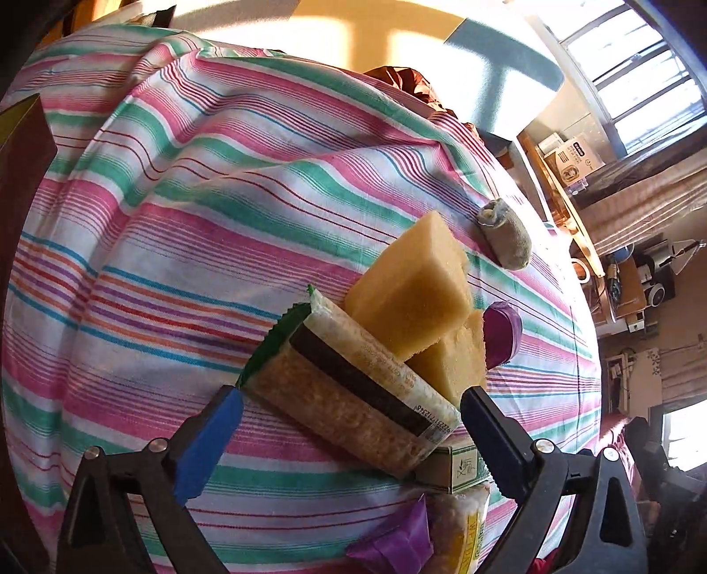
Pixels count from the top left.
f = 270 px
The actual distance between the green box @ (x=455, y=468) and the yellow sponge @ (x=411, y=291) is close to 11 cm.
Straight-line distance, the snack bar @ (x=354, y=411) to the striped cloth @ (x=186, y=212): 13 cm.
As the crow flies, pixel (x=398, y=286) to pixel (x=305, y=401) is 6 cm.
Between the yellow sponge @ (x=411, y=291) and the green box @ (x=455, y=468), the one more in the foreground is the yellow sponge.
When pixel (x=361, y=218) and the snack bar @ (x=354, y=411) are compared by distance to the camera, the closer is the snack bar @ (x=354, y=411).
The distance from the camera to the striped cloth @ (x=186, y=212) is 12 cm.
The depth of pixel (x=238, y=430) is 11 cm.
